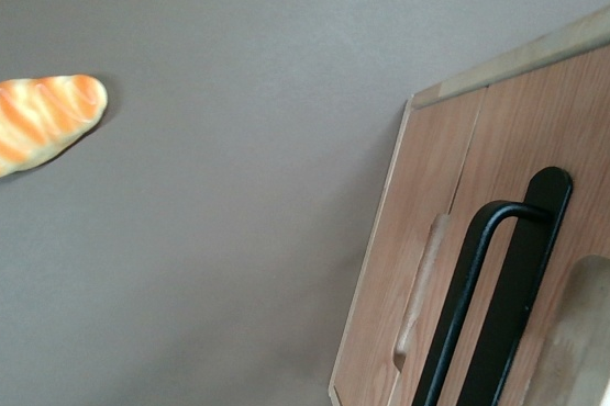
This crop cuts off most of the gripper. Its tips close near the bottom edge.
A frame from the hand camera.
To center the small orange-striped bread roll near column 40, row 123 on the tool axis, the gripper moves 232 mm to the left and 133 mm up.
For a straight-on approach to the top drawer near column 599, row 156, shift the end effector 123 mm to the right and 93 mm up.
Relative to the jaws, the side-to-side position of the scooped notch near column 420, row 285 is 74 mm to the right.
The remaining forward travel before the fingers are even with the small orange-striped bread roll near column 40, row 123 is 211 mm.
